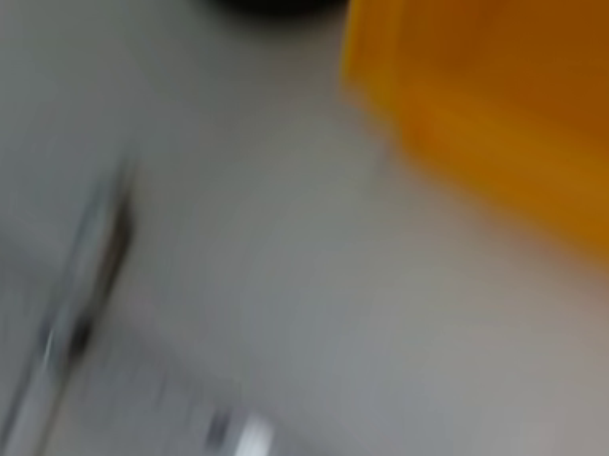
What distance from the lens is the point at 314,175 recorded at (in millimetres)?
300

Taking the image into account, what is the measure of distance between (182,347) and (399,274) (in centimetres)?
6.9

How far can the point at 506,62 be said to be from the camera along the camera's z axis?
0.298 meters

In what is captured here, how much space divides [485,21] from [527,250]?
72 mm

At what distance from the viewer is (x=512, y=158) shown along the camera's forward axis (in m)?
0.235

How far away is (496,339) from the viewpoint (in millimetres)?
280

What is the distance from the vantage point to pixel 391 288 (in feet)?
0.943

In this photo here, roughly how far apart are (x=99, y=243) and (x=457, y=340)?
0.112m

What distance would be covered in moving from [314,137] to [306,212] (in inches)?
0.97

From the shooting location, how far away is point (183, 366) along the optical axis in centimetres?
28.9

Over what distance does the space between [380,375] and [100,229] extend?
0.097 m

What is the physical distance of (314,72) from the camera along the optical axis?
310 millimetres

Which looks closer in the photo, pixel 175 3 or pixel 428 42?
pixel 428 42

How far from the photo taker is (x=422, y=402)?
27.8cm

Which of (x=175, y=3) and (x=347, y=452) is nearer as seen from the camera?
(x=347, y=452)

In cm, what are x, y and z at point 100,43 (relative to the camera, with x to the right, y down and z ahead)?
(-6.9, -6.3, 32.4)

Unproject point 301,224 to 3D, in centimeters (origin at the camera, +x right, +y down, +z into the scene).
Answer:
(-0.1, -0.1, 29.7)

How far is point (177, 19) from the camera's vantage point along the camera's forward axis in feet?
1.057

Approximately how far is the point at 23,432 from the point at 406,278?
0.121m

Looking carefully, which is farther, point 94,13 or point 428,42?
point 94,13

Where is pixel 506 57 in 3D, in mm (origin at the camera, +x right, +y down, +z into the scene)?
(63, -53, 298)
